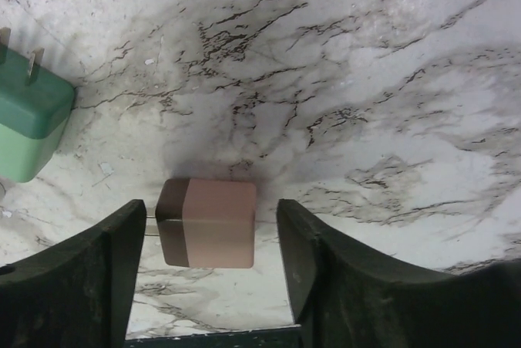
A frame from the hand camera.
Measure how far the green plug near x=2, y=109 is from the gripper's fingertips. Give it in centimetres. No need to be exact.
It's 9 cm.
